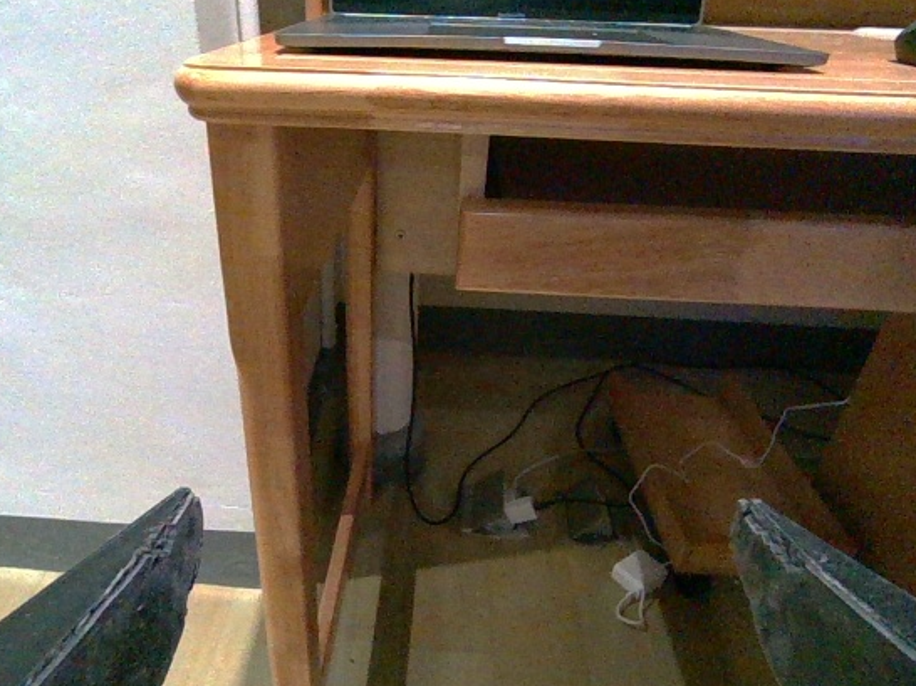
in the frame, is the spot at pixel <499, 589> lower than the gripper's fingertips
yes
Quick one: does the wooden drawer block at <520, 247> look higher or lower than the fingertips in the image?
higher
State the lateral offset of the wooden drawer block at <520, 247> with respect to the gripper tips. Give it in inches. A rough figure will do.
right 2 in
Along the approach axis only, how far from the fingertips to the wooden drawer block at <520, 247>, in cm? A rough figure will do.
25 cm
